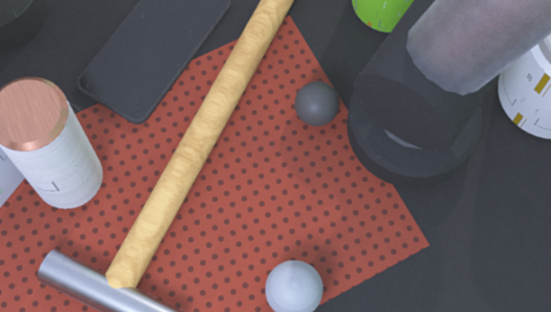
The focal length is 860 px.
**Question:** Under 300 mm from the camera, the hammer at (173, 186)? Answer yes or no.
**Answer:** no

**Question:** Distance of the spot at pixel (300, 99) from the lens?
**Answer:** 682 mm

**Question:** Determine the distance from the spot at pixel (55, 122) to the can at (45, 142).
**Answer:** 14 mm

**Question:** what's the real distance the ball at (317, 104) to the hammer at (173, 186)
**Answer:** 129 mm

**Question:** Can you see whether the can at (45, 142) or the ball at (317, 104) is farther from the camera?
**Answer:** the ball

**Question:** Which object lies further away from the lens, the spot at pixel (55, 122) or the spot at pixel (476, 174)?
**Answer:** the spot at pixel (476, 174)

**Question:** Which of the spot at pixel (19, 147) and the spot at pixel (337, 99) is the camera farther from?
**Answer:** the spot at pixel (337, 99)

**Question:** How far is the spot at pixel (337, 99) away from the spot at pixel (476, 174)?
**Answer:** 130 mm

